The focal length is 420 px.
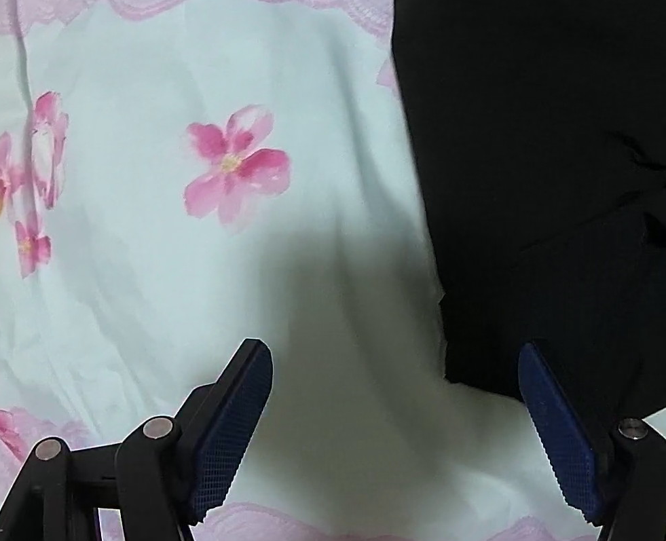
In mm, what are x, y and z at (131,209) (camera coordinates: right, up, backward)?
(-98, 27, -183)

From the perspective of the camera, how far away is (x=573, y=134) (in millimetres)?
148

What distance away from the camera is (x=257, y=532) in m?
0.198

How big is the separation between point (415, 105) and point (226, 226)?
0.312 ft

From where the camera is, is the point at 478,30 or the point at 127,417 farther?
the point at 127,417

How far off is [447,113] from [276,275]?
99 millimetres

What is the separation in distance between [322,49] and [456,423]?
7.20 inches

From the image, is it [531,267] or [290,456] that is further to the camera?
[290,456]

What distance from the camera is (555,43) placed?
14.7cm

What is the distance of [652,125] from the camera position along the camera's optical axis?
0.464 feet

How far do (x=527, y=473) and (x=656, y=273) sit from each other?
0.117 metres

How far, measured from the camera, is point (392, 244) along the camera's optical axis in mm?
176

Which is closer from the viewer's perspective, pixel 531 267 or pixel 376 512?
pixel 531 267

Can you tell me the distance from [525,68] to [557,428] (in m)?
0.148

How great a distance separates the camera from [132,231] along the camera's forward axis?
0.184m

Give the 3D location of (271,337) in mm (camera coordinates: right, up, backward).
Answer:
(-27, -29, -181)

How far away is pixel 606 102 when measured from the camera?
14.5cm

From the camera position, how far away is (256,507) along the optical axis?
196 mm

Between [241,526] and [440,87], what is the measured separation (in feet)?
0.801

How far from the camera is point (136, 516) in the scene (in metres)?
0.054

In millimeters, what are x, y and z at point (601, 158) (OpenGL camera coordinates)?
(113, 47, -146)
